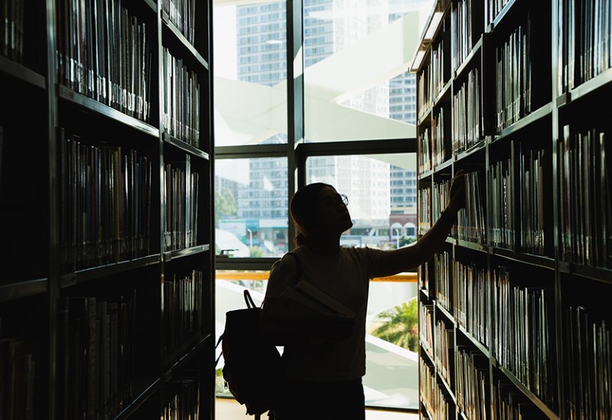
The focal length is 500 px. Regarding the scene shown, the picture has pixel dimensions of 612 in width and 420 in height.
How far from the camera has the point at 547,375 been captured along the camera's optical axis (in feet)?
4.28

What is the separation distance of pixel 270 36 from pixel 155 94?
249 cm

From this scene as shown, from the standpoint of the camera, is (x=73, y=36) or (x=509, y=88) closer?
(x=73, y=36)

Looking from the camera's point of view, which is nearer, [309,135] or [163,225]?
[163,225]

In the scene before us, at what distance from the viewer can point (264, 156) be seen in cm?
407

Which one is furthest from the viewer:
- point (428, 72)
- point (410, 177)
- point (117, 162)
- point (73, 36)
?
point (410, 177)

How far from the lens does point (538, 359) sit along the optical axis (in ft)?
4.51

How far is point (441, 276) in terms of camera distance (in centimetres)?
280

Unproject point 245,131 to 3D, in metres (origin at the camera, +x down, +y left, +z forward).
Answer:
(-0.65, 0.50, 4.11)

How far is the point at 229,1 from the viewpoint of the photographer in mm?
4059

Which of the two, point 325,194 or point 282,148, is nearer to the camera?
point 325,194

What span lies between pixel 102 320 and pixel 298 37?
321 cm

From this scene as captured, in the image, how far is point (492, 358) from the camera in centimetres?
177

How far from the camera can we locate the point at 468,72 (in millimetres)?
2135

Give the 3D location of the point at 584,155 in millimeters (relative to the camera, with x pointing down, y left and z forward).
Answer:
(-116, -588, 1060)

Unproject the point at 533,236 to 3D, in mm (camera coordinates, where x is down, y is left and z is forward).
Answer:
(73, -634, 1399)

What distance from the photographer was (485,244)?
185cm

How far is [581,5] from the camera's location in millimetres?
1082

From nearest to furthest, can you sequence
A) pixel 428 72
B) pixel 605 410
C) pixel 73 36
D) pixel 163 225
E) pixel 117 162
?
pixel 605 410, pixel 73 36, pixel 117 162, pixel 163 225, pixel 428 72

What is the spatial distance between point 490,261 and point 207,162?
1.42 metres

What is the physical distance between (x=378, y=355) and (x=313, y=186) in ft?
7.73

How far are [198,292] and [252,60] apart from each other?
2.37m

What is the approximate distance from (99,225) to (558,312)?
121cm
